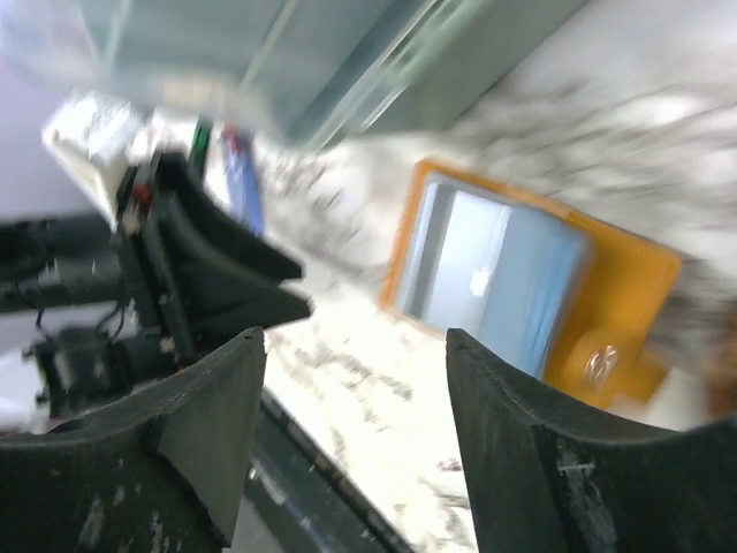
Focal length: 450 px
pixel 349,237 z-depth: 34.1 centimeters.
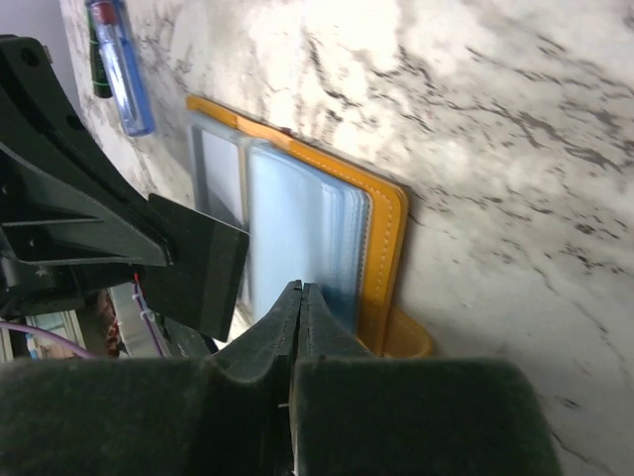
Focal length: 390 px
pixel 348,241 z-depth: 12.5 centimeters.
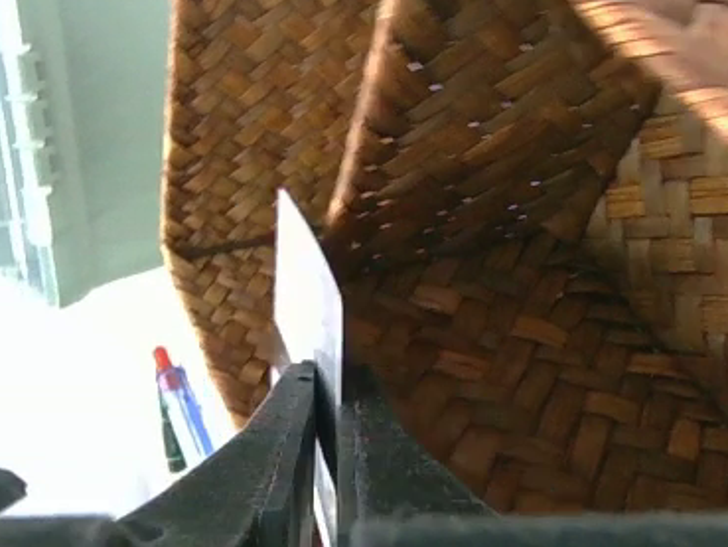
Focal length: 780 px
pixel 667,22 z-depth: 8.4 centimeters.
